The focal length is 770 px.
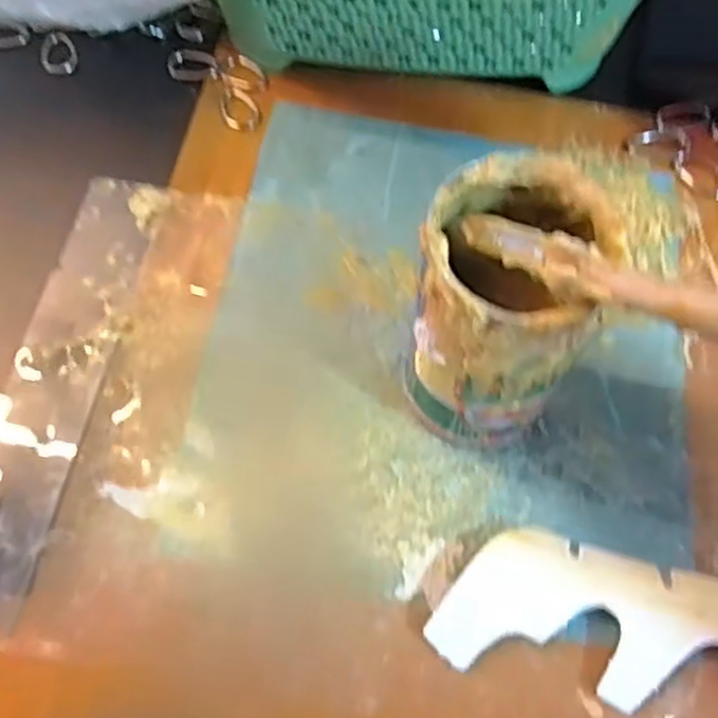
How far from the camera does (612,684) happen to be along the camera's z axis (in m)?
0.305

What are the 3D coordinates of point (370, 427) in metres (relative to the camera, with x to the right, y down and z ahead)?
(0.005, 0.029, 0.345)

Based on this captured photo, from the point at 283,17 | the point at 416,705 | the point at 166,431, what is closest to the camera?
the point at 416,705

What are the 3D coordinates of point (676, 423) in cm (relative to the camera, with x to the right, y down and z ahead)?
(14.1, 2.8, 35.0)

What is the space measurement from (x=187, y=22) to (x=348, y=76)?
0.104m

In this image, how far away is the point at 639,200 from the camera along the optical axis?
1.315ft

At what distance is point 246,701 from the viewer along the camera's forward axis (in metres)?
0.300

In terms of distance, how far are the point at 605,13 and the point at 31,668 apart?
1.285ft

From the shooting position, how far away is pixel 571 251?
0.230 meters

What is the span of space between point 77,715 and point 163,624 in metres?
0.042

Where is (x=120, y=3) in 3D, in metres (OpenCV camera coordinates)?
(-0.127, -0.188, 0.389)

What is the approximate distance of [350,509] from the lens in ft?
1.079

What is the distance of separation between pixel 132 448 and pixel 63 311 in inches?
3.09

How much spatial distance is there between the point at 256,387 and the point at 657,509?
0.590ft

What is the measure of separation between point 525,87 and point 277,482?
0.889ft

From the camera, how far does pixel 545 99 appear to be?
43.6 centimetres

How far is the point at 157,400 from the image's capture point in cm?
35.0

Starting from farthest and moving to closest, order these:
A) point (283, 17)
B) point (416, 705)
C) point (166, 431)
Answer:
1. point (283, 17)
2. point (166, 431)
3. point (416, 705)

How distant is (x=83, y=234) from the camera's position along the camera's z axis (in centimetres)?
38.4

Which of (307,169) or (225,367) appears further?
(307,169)

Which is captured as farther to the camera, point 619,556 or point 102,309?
point 102,309

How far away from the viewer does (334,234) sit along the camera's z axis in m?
0.385
